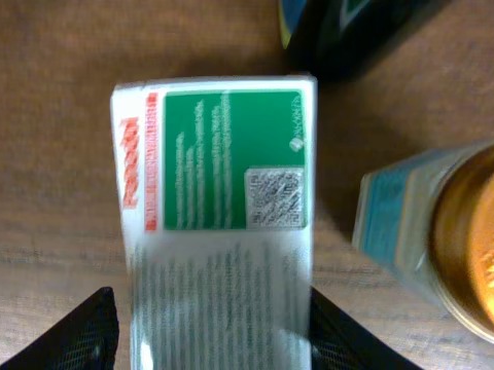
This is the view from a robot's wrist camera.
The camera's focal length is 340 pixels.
To bring the tool in line with the gold-lidded jar, nudge it right.
The gap from the gripper tips to the packet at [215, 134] is around 0.05 metres.
For the fingers to line up with the dark bottle, the hand should shift 0.03 metres right.
In the wrist camera frame, the gripper points at the dark bottle by going up.
